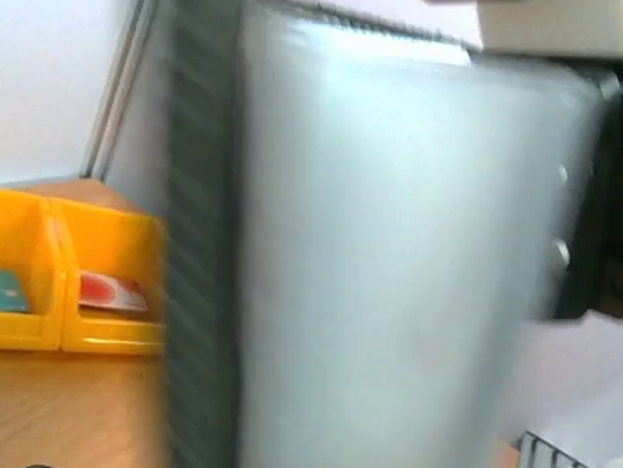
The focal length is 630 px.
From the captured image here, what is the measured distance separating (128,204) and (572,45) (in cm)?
82.8

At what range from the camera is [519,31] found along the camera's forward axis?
18.2 cm

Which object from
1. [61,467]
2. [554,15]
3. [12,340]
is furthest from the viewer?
[12,340]

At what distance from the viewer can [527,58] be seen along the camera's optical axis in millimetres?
178

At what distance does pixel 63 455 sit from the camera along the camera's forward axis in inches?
18.83

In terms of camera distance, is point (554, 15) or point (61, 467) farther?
point (61, 467)

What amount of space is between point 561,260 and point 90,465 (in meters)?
0.432

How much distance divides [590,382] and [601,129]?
2.257 feet

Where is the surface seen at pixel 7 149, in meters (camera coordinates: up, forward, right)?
(0.104, 0.823, -0.379)

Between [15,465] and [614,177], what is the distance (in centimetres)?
45.3

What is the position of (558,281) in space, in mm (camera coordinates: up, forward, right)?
(-12, 162, 66)

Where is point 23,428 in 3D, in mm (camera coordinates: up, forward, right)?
(-150, 487, -221)

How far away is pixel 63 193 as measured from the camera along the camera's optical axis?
0.876 m

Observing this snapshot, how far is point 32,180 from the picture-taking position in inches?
34.61

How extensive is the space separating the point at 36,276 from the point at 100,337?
0.289 feet

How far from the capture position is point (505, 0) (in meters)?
0.169

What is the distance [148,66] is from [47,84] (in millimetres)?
143

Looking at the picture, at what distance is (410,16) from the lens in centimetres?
75.6

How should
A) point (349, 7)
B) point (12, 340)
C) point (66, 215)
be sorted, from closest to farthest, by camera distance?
point (12, 340), point (66, 215), point (349, 7)

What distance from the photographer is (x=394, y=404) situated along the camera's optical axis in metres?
0.097

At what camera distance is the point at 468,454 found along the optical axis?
98mm

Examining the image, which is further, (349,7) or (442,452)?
(349,7)
